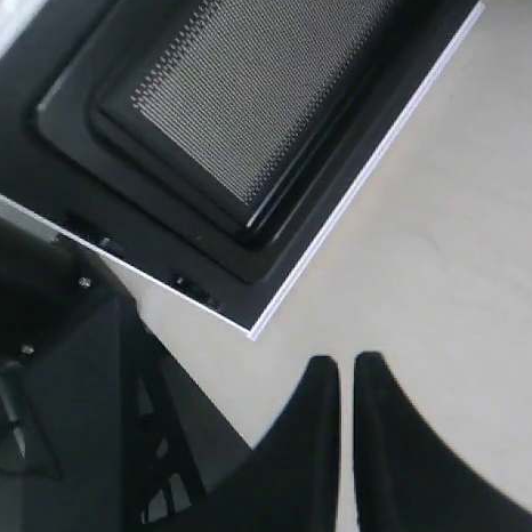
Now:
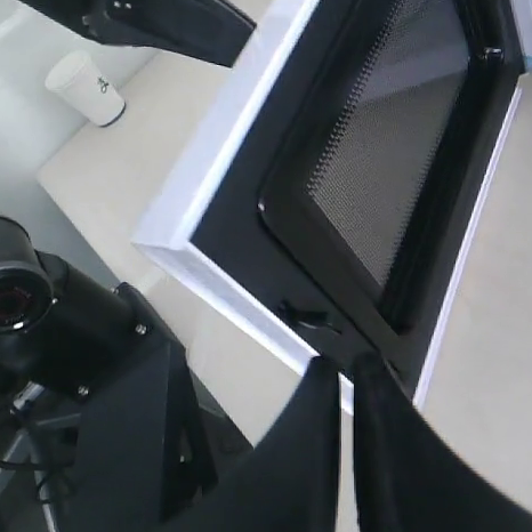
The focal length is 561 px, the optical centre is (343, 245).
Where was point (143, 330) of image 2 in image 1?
[87, 283]
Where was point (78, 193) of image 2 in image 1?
hidden
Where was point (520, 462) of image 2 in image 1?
[495, 421]
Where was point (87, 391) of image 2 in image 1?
[32, 349]
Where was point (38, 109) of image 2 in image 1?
out of view
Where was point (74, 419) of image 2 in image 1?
[21, 379]
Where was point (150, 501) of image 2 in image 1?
[106, 463]
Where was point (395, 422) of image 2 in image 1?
on the gripper
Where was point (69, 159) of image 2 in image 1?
hidden
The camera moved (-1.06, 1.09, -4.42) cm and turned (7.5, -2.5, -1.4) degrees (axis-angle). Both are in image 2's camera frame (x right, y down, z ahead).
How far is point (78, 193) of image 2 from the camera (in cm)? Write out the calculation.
Match in image 1: hidden, so can't triangulate
Estimated depth ≈ 78.5 cm
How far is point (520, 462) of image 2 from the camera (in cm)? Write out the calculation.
Match in image 1: (495, 421)
Lens distortion: small
Corrected for the turn = (495, 421) rotated by (-7.5, 2.5, 1.4) degrees = (525, 513)
Parallax in y = 513 - 462 = 51 px
Pixels from centre = 513 - 245 = 268 px
Depth = (focal length × move down - pixels from centre × move ahead) / parallax = (561 × 1.09 - 268 × (-4.42)) / 51 = (611.49 - (-1184.56)) / 51 = 1796.05 / 51 = 35.2 cm
